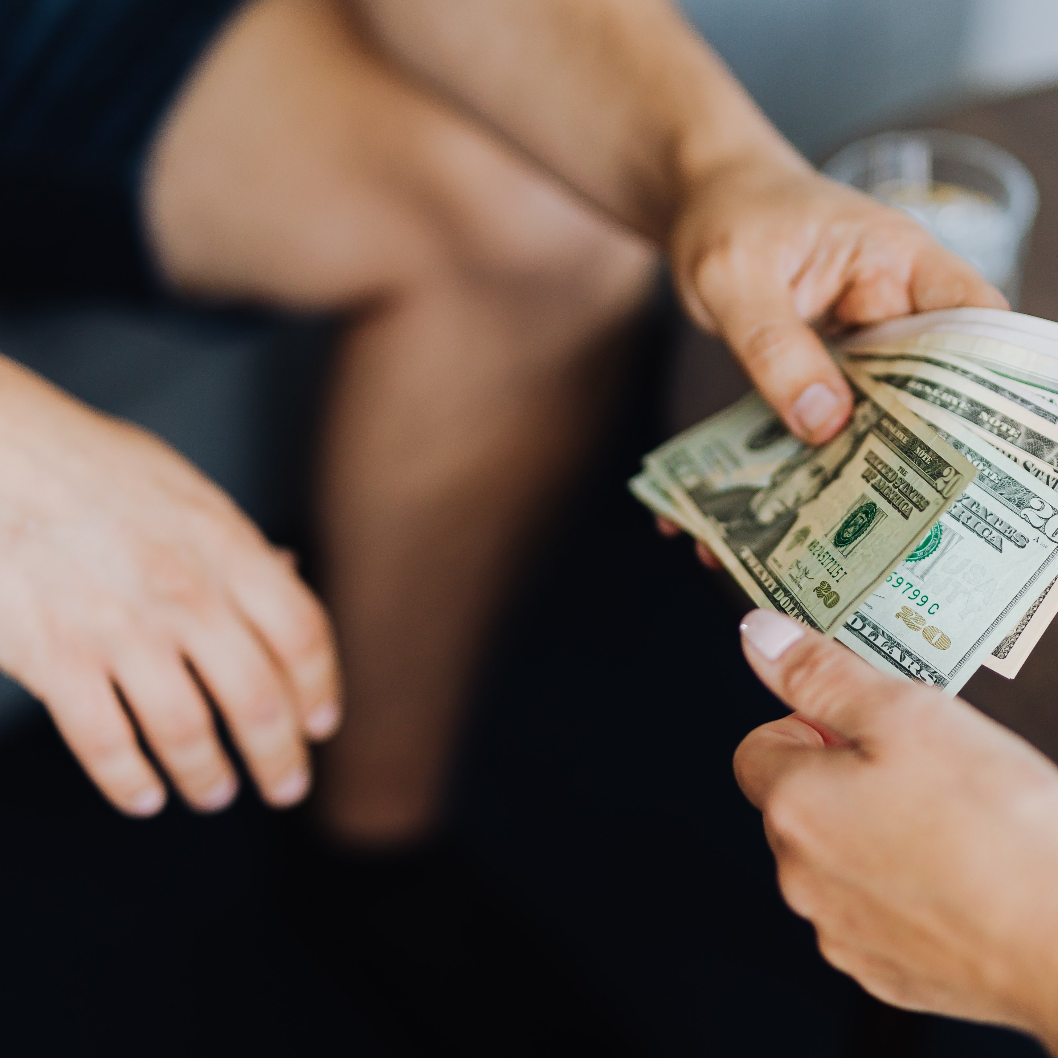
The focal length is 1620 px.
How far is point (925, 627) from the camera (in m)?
0.50
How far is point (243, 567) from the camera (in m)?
0.57
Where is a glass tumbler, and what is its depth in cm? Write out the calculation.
Pixel: (950, 194)
Endpoints: (859, 139), (1027, 240)
Span in pixels = sqrt((1027 - 859)**2 + (240 - 139)**2) = 196 px
Physical span ~ 8.7 cm
Depth = focal length * physical span / span in pixels = 1620 * 8.7 / 196 = 71.9 cm
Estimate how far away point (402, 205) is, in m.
0.80
